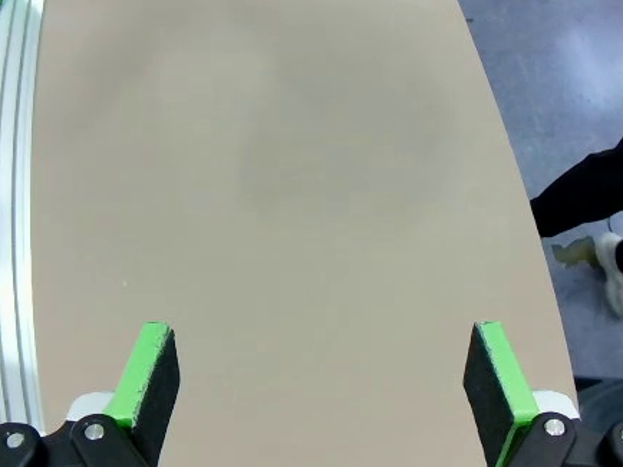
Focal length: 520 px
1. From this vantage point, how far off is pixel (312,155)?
~59.8 cm.
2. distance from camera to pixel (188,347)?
~51.3 cm.
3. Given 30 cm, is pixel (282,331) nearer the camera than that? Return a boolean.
False
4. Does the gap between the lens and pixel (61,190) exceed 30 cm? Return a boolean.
True
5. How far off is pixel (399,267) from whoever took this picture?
~57.8 cm.
